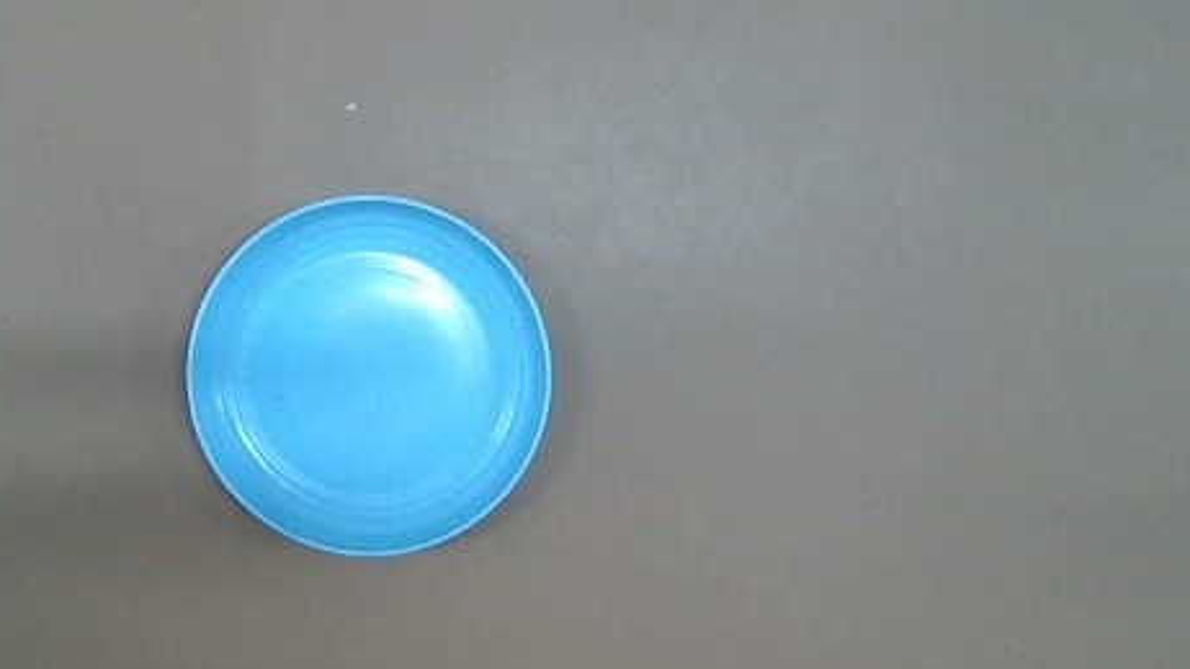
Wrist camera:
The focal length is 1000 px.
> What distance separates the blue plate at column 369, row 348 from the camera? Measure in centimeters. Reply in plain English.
Seen from the camera, the blue plate at column 369, row 348 lies at a depth of 55.7 centimeters.
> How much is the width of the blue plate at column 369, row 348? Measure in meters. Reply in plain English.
The estimated width of the blue plate at column 369, row 348 is 0.197 meters.
